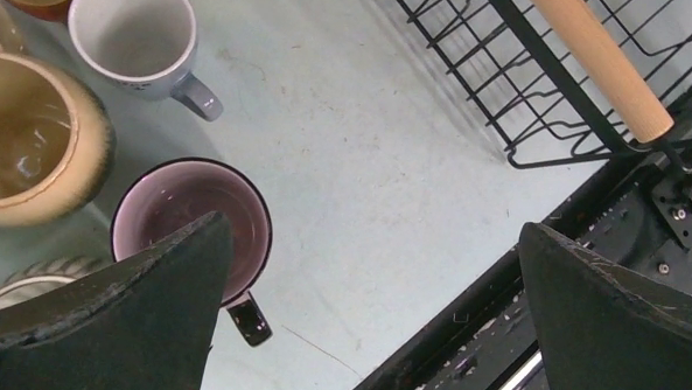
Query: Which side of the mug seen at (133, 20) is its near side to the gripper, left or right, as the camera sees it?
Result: Right.
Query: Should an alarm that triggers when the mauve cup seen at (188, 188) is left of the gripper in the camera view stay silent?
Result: No.
